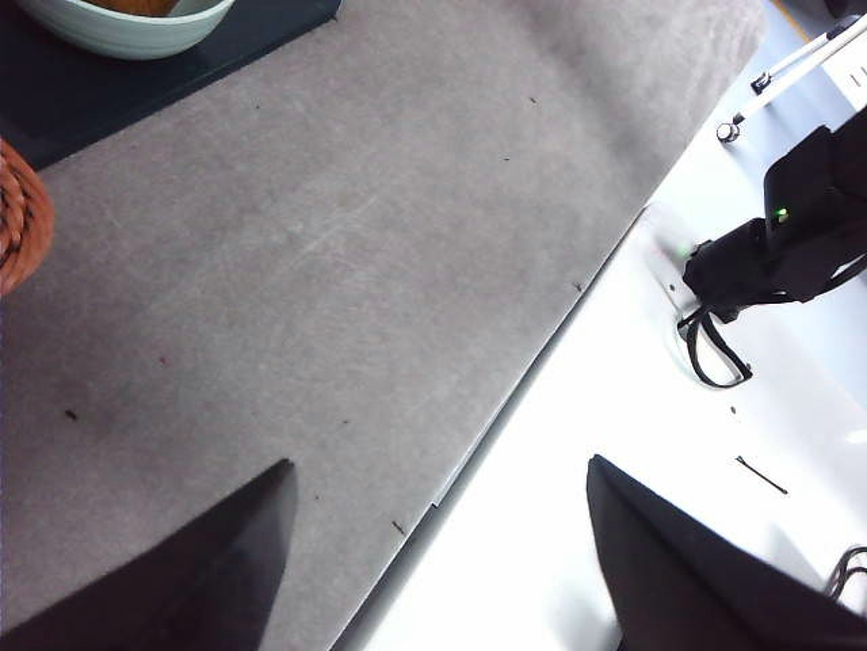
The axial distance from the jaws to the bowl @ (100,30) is 20.1 cm.
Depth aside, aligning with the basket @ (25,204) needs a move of 15.1 cm to the left and 3.4 cm up.
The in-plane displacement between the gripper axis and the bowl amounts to 15.5 cm to the left and 9.8 cm up.
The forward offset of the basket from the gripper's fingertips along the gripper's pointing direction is 11.8 cm.
